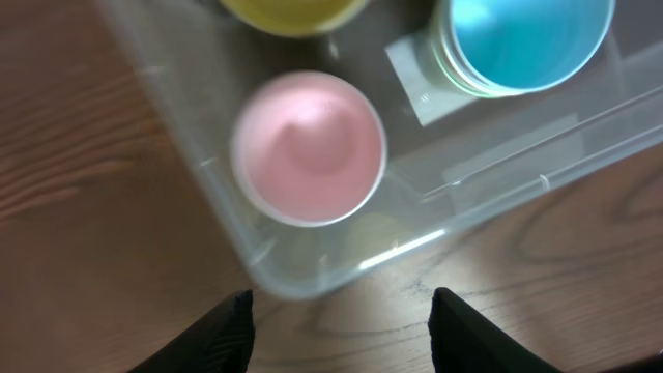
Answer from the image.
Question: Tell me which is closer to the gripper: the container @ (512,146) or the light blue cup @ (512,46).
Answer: That would be the light blue cup.

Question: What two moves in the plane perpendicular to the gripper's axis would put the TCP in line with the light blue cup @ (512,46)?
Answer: To line the gripper up with the light blue cup @ (512,46) in its own frame, it should move 12.1 centimeters to the right and 5.9 centimeters up.

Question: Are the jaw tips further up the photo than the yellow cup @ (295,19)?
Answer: No.

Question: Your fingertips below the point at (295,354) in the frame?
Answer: No.

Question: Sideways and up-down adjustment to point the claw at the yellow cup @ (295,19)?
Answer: Move the gripper 2.6 centimeters to the left and 7.5 centimeters up.

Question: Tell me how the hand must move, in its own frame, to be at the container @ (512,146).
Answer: In gripper coordinates, the offset from the fingertips to the container @ (512,146) is 15.6 centimeters to the right, 2.4 centimeters down and 20.7 centimeters forward.

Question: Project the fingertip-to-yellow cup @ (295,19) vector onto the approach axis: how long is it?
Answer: About 18.7 centimeters along the axis.

